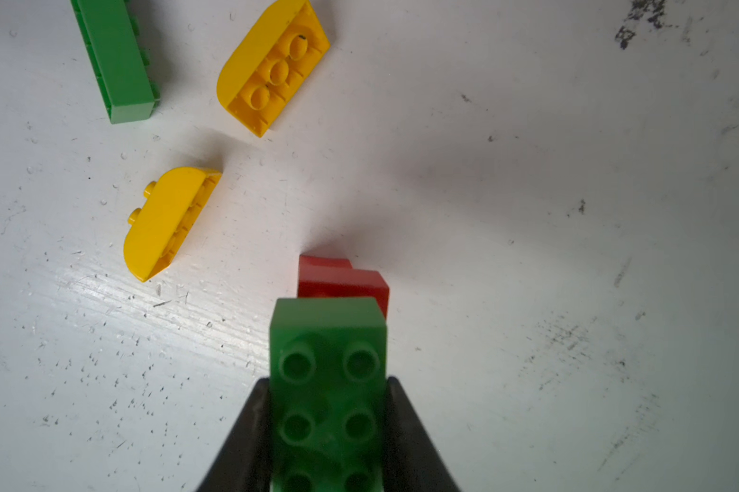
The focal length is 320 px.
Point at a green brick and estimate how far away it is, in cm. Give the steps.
Location: (328, 335)
Endpoints: (271, 398), (383, 398)
Apparent size = 383 - 271 = 112 px
True size: about 2.9 cm
Distance from the camera = focal length * true size / apparent size = 320 * 2.9 / 112 = 8.3 cm
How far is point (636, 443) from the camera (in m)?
0.24
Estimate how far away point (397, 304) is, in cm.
21.1
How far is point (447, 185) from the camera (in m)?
0.20
